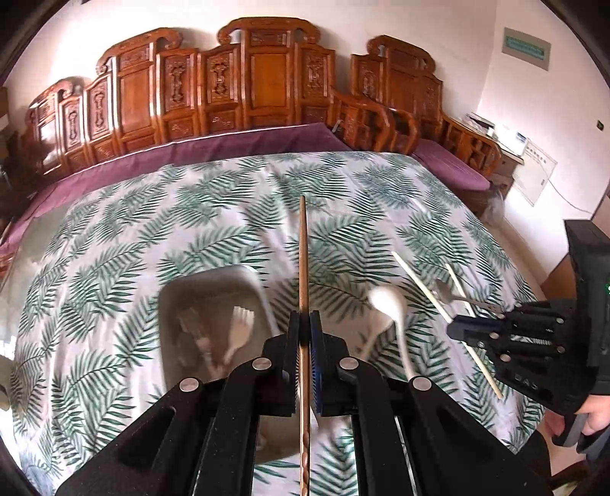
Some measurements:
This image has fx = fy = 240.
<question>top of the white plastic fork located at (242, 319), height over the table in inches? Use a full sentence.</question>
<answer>Measured up from the table, the highest point of the white plastic fork located at (242, 319) is at 1.0 inches.</answer>
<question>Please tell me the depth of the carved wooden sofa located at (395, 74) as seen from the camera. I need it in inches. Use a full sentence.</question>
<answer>The distance between the lens and the carved wooden sofa located at (395, 74) is 38.9 inches.</answer>
